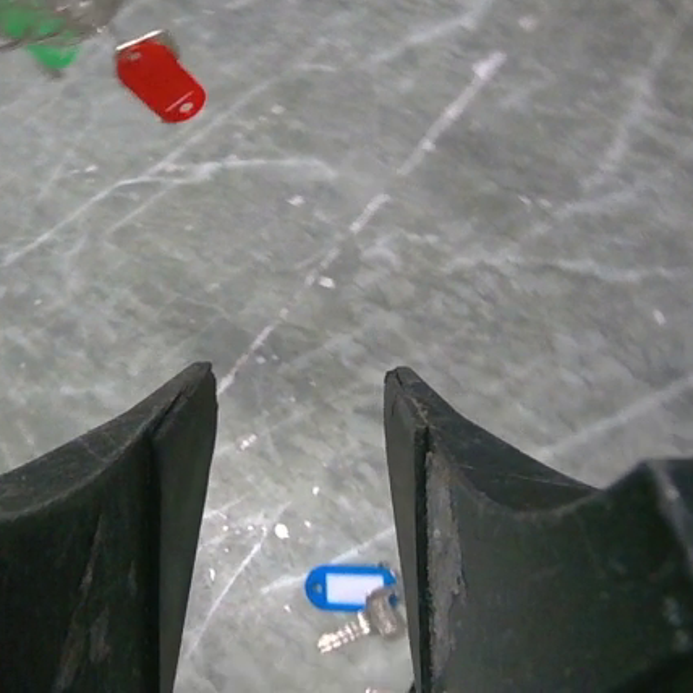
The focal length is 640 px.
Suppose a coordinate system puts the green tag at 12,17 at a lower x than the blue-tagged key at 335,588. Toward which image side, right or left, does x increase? right
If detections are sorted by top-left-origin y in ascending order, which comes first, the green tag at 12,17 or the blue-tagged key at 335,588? the green tag
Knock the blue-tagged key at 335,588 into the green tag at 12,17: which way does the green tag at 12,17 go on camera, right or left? left
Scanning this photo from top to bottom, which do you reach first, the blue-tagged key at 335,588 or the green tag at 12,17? the green tag
